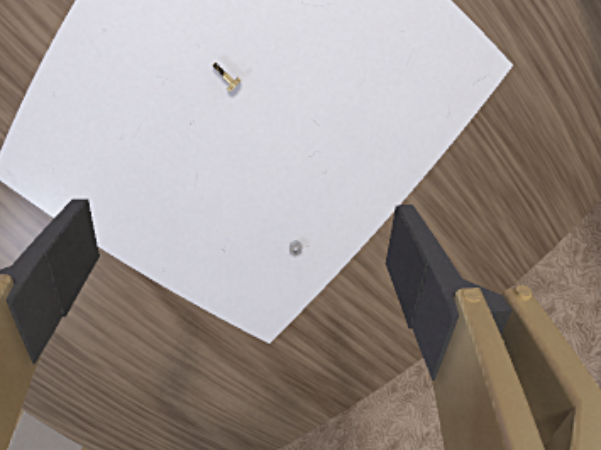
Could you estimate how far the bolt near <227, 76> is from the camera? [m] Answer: 0.346 meters
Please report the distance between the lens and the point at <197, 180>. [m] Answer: 0.396 meters
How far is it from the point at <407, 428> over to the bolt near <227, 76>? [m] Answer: 0.538 meters
